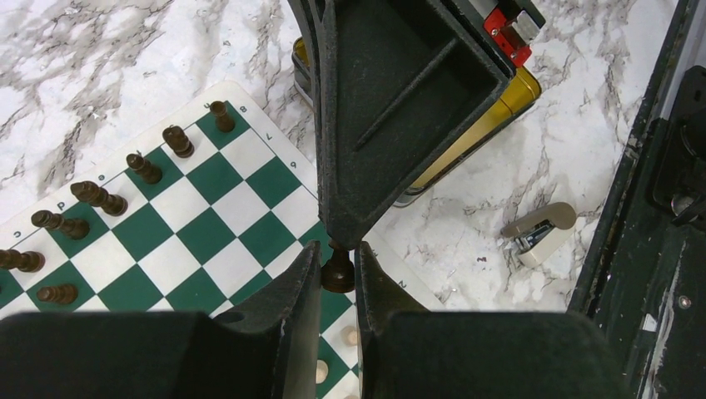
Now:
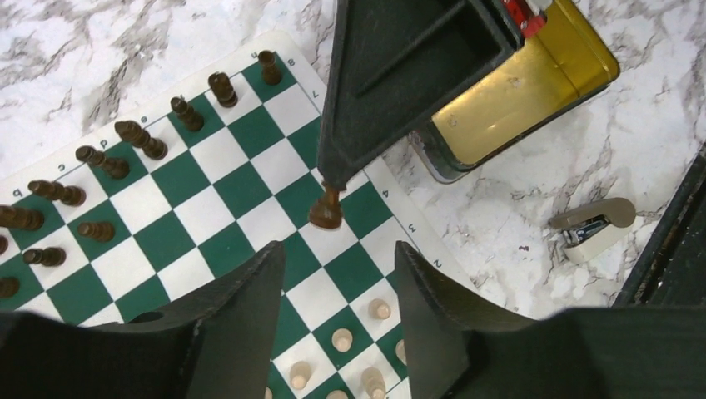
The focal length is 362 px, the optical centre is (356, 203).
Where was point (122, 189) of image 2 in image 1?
[83, 249]
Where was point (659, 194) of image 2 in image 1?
[596, 195]
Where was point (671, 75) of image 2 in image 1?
[589, 87]
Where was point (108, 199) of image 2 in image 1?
[69, 260]
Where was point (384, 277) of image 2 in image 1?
[352, 304]
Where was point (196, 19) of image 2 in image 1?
[148, 77]
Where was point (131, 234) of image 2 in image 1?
[96, 293]
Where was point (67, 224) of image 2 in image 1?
[25, 291]
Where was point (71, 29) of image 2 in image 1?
[21, 97]
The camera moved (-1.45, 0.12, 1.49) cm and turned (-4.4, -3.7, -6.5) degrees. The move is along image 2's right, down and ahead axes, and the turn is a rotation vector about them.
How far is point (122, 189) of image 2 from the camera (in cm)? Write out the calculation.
In image 1: (83, 249)
Lens distortion: small
Without the rotation = (83, 249) rotated by (4.4, 3.7, 6.5) degrees = (117, 191)
Shift in x = 117 − 122 = -5 px, too small to triangulate
Estimated depth ≈ 29.4 cm
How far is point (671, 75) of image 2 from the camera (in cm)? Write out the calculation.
In image 1: (589, 87)
Lens distortion: small
Without the rotation = (589, 87) rotated by (4.4, 3.7, 6.5) degrees = (645, 80)
Shift in x = 645 − 671 = -26 px
Pixels from centre = 645 − 356 = 289 px
Depth = (focal length × move right − pixels from centre × move ahead) / shift = (362 × (-1.45) − 289 × 1.49) / (-26) = (-524.9 − 430.61) / (-26) = -955.51 / (-26) = 36.8 cm
